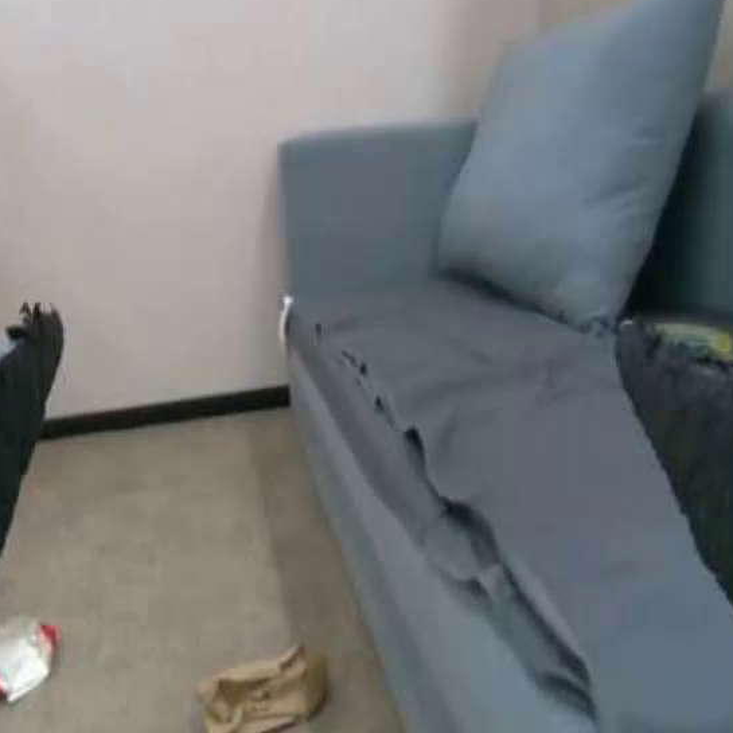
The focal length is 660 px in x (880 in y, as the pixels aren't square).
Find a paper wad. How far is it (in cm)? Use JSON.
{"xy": [257, 700], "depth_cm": 87.1}
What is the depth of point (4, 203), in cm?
172.6
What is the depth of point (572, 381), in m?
0.883
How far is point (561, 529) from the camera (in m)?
0.565
